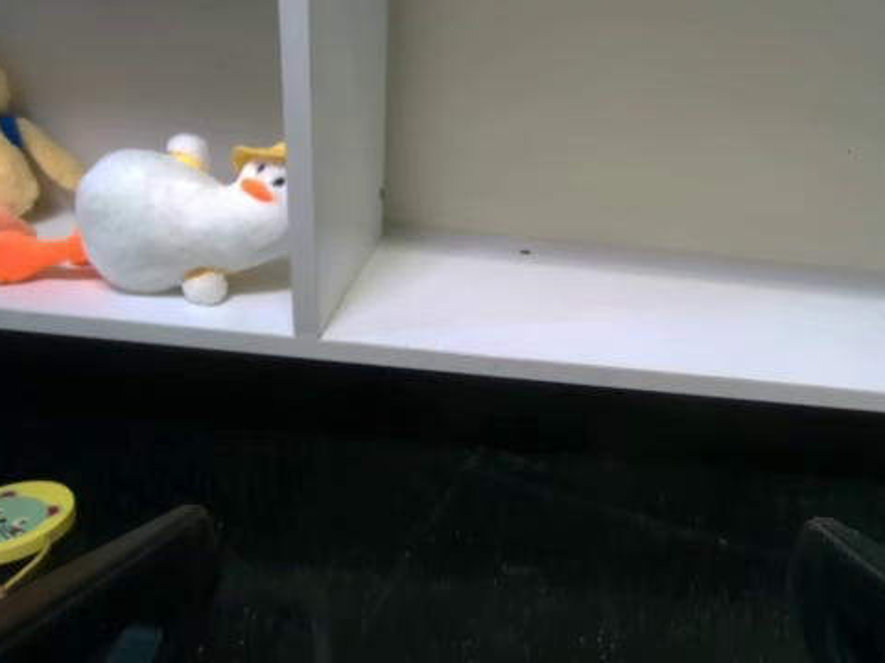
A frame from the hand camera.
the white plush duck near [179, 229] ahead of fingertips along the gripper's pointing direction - 215 mm
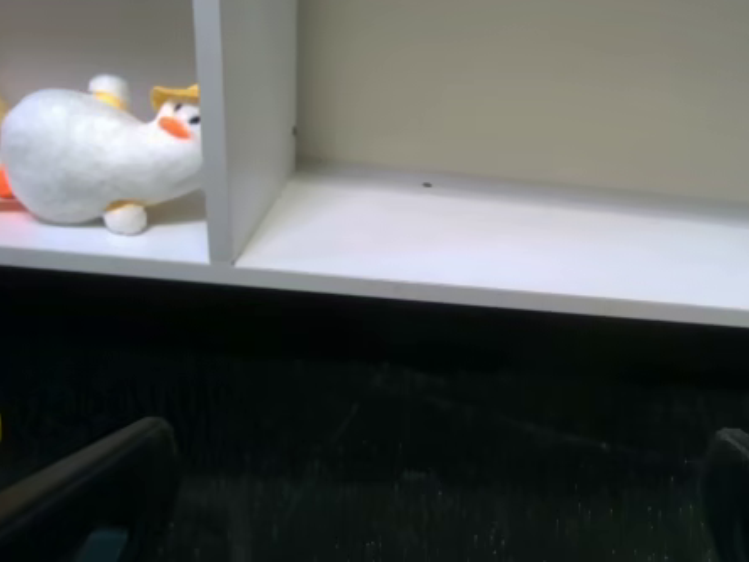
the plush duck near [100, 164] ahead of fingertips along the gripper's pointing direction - 208 mm
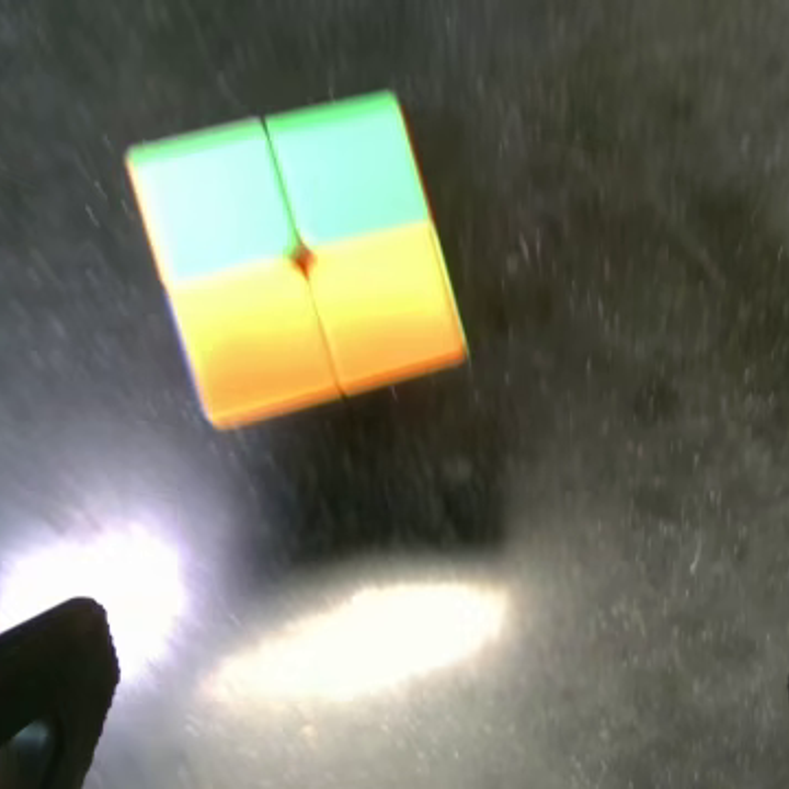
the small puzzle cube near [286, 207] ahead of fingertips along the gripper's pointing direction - 61 mm
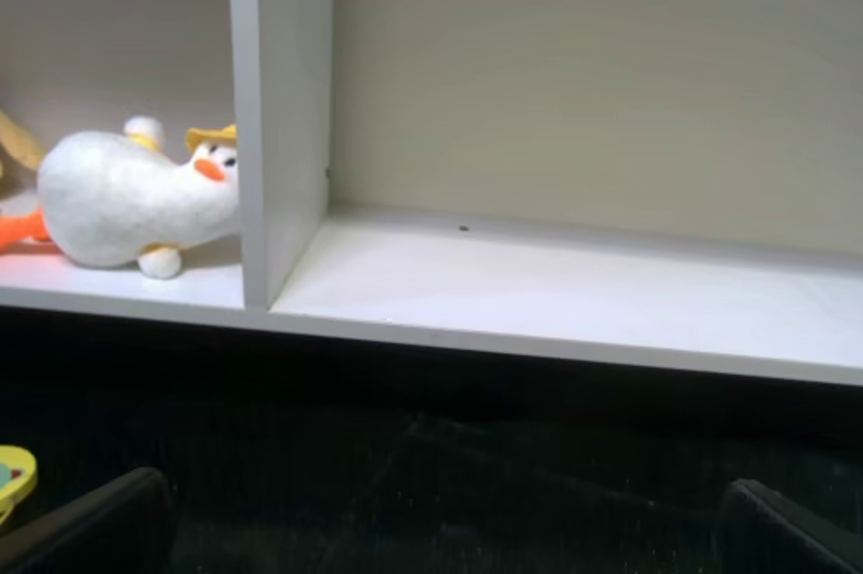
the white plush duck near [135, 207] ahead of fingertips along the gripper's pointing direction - 215 mm
